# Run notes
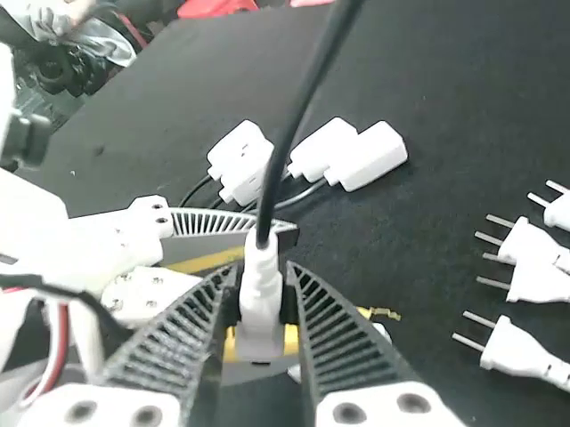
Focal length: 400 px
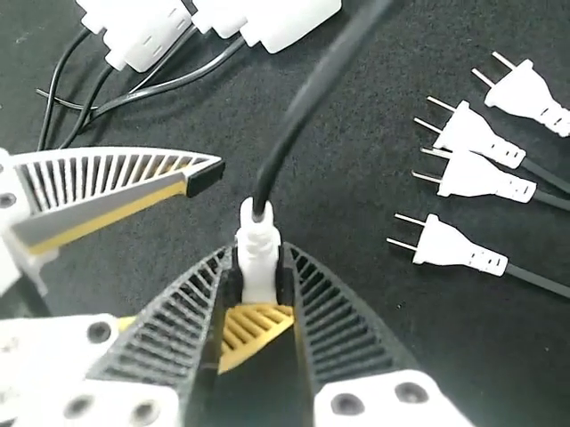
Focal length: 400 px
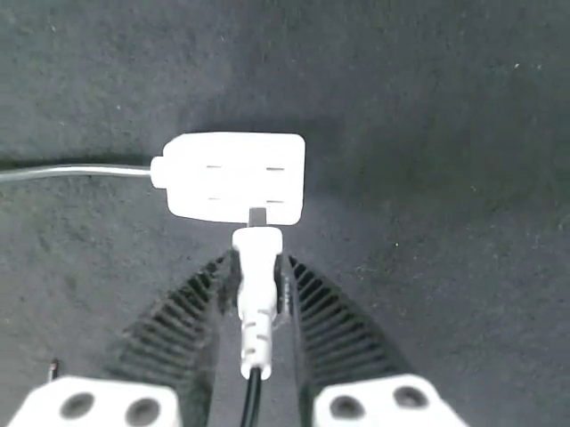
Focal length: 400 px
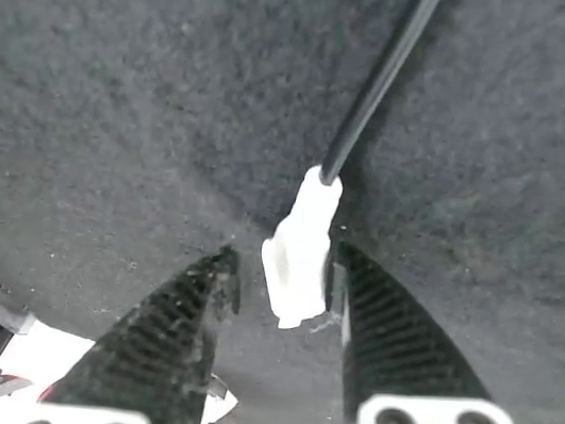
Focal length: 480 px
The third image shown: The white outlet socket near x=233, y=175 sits 14.5 cm from the camera.
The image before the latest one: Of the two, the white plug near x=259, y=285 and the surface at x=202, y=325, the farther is the white plug near x=259, y=285.
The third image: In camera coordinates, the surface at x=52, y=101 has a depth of 14.8 cm.
